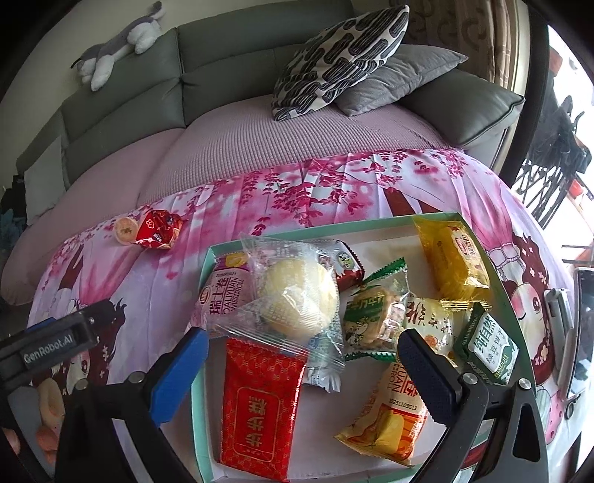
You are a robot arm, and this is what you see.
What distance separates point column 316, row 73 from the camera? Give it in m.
The distance from the camera to point column 316, row 73 is 0.371 m.
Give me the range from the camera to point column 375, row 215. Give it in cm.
Along the camera's viewing axis, point column 375, row 215 is 27.0 cm out.
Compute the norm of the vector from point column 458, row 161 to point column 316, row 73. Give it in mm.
Point column 316, row 73 lies at a distance from point column 458, row 161 of about 347 mm.
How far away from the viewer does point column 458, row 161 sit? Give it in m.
The distance between the lens and point column 458, row 161 is 0.333 m.
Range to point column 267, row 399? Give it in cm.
Point column 267, row 399 lies at roughly 13.5 cm from the camera.
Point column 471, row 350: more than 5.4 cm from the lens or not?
Yes.
